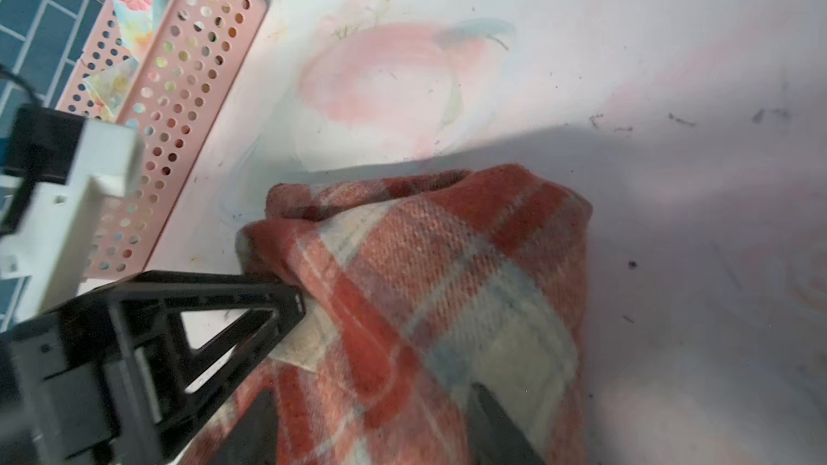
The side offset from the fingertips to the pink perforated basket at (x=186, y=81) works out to 169 millimetres left.
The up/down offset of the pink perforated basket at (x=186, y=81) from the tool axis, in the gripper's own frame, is 20 millimetres up.
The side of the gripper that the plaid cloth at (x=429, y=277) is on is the right.
